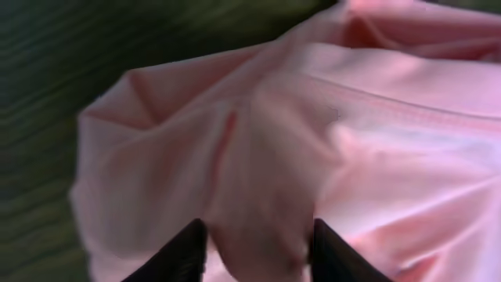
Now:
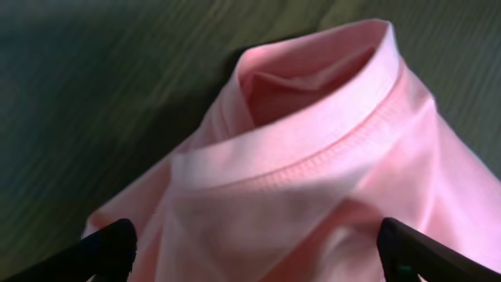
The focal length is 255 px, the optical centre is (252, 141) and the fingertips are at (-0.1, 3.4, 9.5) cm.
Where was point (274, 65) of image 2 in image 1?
[384, 19]
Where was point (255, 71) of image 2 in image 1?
[362, 15]
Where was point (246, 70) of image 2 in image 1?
[357, 9]
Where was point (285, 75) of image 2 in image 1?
[385, 34]
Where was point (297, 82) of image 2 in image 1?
[394, 46]
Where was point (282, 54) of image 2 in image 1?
[402, 14]
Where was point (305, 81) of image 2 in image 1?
[403, 48]
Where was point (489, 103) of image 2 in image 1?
out of view
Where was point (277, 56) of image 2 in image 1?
[394, 13]
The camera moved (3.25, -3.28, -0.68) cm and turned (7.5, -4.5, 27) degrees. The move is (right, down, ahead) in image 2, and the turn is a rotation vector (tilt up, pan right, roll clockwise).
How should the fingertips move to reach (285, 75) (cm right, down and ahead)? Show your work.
Same point in image 1: (385, 34)
Lens distortion: small
With the camera's turn undone = (385, 34) rotated by (-7.5, 4.5, -27) degrees = (347, 16)
Shift in x = 347 - 285 = 62 px
Pixels from centre = 347 - 252 = 95 px
Depth = (focal length × move right - pixels from centre × move ahead) / shift = (255 × 3.25 - 95 × (-0.68)) / 62 = (828.75 - (-64.6)) / 62 = 893.35 / 62 = 14.4 cm
Right of the camera = (x - centre x) × depth / focal length = (285 - 252) × 14.4 / 255 = 1.9 cm
Down from the camera = (y - centre y) × depth / focal length = (75 - 141) × 14.4 / 255 = -3.7 cm
From the fingertips = (right, down, depth) - fingertips = (1.9, -3.7, 14.4) - (-0.1, 3.4, 9.5) = (2.0, -7.1, 4.9) cm
Between the fingers? no
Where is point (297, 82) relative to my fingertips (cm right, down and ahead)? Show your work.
Same point in image 1: (394, 46)
Lens distortion: small
With the camera's turn undone = (394, 46) rotated by (-7.5, 4.5, -27) degrees = (361, 22)
Shift in x = 361 - 297 = 64 px
Pixels from centre = 361 - 252 = 109 px
Depth = (focal length × move right - pixels from centre × move ahead) / shift = (255 × 3.25 - 109 × (-0.68)) / 64 = (828.75 - (-74.12)) / 64 = 902.87 / 64 = 14.1 cm
Right of the camera = (x - centre x) × depth / focal length = (297 - 252) × 14.1 / 255 = 2.5 cm
Down from the camera = (y - centre y) × depth / focal length = (82 - 141) × 14.1 / 255 = -3.3 cm
From the fingertips = (right, down, depth) - fingertips = (2.5, -3.3, 14.1) - (-0.1, 3.4, 9.5) = (2.6, -6.7, 4.6) cm
Between the fingers? no
